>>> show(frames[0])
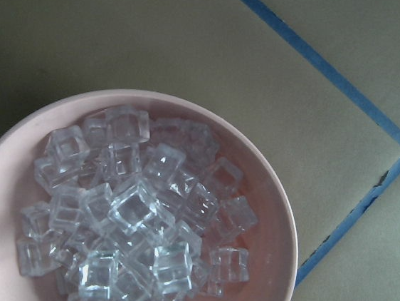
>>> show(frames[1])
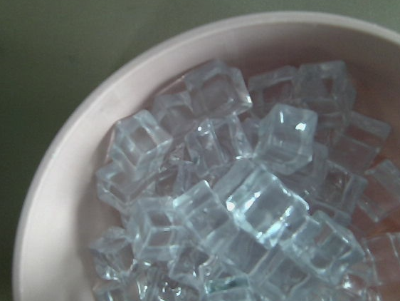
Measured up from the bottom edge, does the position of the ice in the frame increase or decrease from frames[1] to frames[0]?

Decrease.

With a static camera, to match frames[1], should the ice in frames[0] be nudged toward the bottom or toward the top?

Toward the top.

